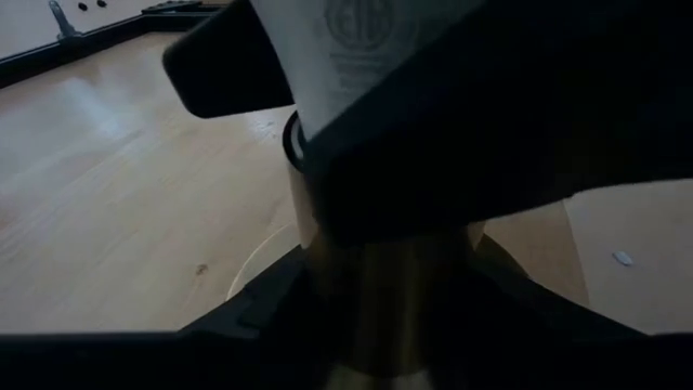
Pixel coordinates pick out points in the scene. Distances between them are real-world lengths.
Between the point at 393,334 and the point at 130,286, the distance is 11.7 cm.
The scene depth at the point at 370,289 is 7.6 cm.
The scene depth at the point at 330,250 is 7.4 cm.
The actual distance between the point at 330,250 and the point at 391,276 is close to 1.4 cm.
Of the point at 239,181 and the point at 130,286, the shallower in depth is the point at 130,286.
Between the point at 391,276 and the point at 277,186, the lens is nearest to the point at 391,276.
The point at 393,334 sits 8.5 cm from the camera.
